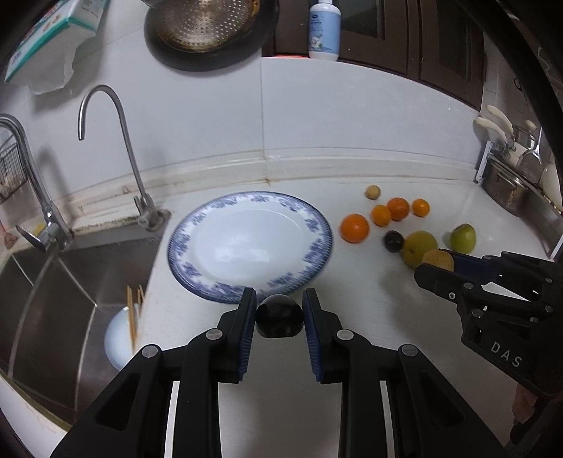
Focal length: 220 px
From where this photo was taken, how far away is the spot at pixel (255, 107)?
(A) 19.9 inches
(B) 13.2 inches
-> B
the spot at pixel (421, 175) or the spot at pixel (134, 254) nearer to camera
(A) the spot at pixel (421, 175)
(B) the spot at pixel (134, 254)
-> B
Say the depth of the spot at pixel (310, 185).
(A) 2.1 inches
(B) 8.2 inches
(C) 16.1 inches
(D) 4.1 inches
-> C
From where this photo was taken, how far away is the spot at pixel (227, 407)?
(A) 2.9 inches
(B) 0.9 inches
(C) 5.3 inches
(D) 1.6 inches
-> C
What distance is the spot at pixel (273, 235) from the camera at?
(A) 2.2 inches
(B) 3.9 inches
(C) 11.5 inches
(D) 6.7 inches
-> C
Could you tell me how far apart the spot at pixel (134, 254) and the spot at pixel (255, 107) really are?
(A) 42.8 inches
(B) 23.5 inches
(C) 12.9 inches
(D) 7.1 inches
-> C
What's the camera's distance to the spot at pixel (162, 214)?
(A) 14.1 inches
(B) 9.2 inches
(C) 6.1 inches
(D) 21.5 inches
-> A
